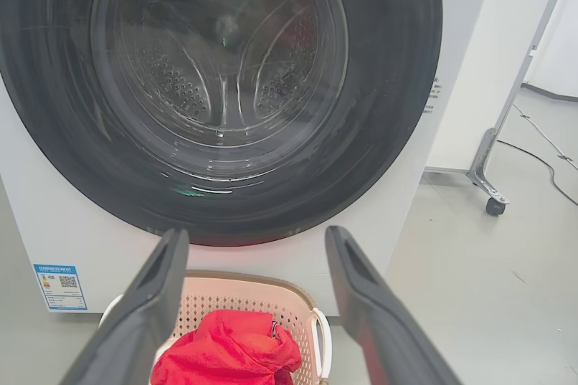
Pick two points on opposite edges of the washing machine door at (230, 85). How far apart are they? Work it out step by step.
Actual span ≈ 40.7 cm
Edge pixels: (6, 85), (429, 85)
Span in the image = 429 − 6 = 423 px
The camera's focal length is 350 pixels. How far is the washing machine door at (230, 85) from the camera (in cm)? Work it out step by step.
Distance = focal length × actual span / span in the image = 350 × 40.7 / 423 = 33.7 cm
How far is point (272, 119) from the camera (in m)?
0.392
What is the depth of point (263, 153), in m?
0.401
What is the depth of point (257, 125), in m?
0.394
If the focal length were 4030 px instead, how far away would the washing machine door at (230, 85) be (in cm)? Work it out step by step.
Distance = focal length × actual span / span in the image = 4030 × 40.7 / 423 = 387.8 cm
